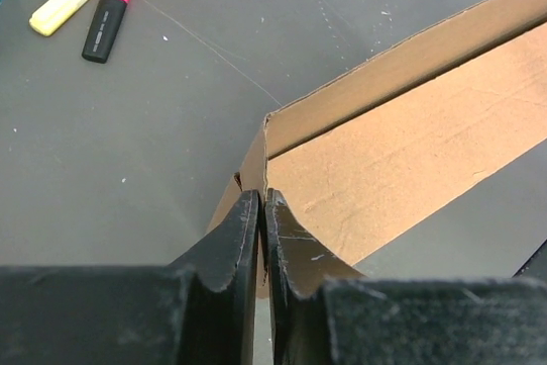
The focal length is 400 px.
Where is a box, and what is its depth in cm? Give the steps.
Location: (365, 156)
Opposite edges: (374, 56), (453, 200)
Size in the image = √((453 - 374)² + (200 - 56)²) = 164 px
Physical size ≈ 8.1 cm
Depth = focal length × physical size / size in the image = 400 × 8.1 / 164 = 19.8 cm
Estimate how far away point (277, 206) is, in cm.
12.4
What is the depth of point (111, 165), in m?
0.35
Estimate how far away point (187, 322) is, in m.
0.04
